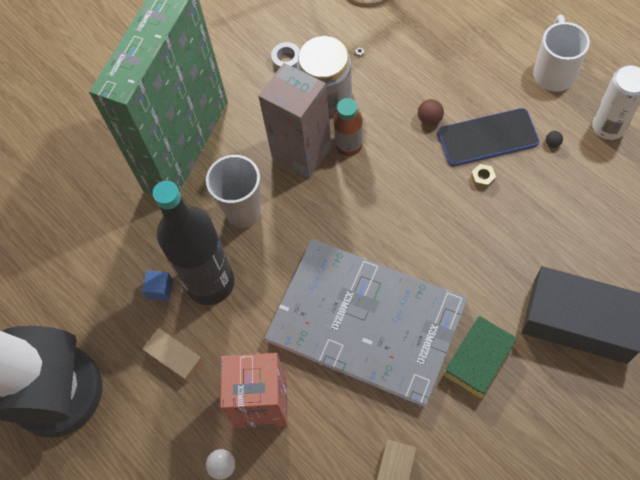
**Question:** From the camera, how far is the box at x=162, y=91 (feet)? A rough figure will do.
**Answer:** 4 feet.

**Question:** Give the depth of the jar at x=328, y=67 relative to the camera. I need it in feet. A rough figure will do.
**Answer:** 4 feet.

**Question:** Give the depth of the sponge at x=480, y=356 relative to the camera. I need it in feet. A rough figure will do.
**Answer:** 4 feet.

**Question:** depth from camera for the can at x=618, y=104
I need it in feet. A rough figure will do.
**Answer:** 4 feet.

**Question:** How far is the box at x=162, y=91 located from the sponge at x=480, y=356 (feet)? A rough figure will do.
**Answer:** 2 feet.

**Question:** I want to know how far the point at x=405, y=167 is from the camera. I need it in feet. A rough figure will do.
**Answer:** 4 feet.

